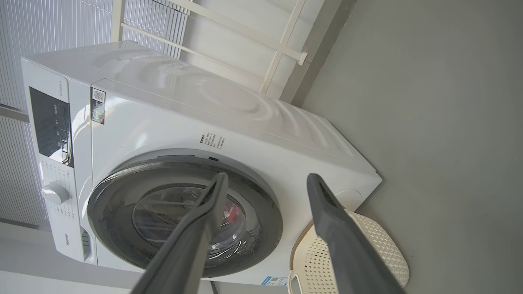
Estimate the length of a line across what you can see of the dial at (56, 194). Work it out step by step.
Real span ≈ 5.8 cm
Edges: (49, 182), (61, 203)
Span in pixels = √((61 − 49)² + (203 − 182)²) = 24 px
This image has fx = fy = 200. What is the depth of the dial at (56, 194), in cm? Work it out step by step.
Distance from the camera = focal length × real span / span in pixels = 200 × 5.8 / 24 = 48.3 cm
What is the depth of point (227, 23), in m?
0.97
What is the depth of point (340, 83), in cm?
83.3
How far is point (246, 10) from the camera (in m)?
1.03
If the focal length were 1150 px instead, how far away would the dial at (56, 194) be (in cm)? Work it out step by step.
Distance from the camera = focal length × real span / span in pixels = 1150 × 5.8 / 24 = 277.9 cm
